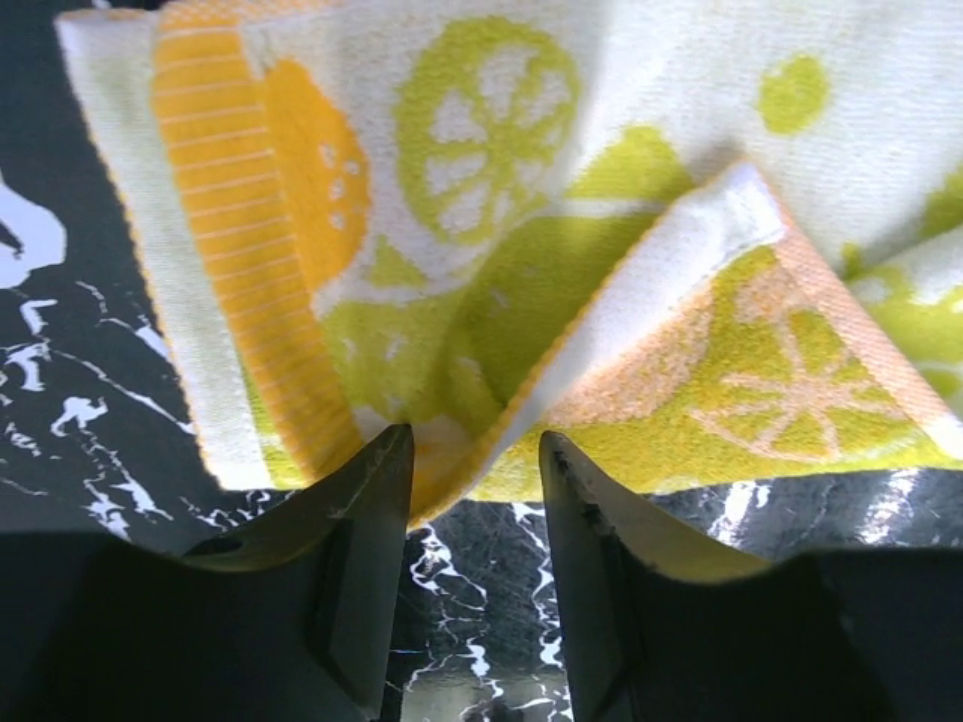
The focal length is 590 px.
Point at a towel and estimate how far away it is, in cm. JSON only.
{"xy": [486, 224], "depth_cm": 12.9}
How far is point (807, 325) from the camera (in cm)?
12.8
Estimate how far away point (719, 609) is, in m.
0.046
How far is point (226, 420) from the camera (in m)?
0.150
